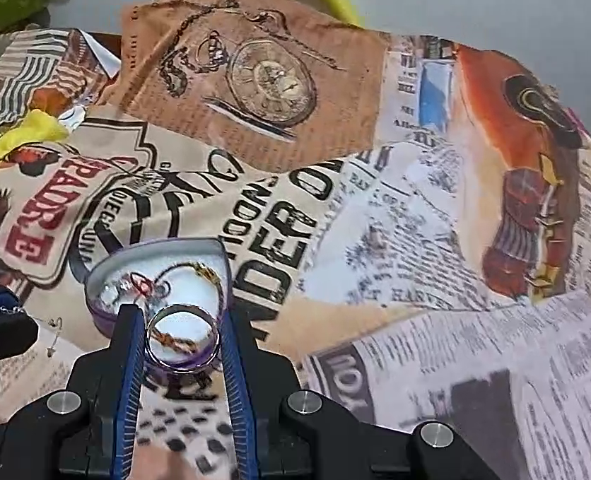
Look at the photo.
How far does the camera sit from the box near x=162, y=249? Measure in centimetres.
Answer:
29.3 cm
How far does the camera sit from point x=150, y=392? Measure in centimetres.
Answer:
25.3 cm
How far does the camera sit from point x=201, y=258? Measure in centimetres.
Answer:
29.6 cm
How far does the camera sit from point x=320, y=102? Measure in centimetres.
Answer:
58.1 cm
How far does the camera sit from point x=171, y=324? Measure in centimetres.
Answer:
26.4 cm
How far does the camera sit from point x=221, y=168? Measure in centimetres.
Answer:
49.4 cm
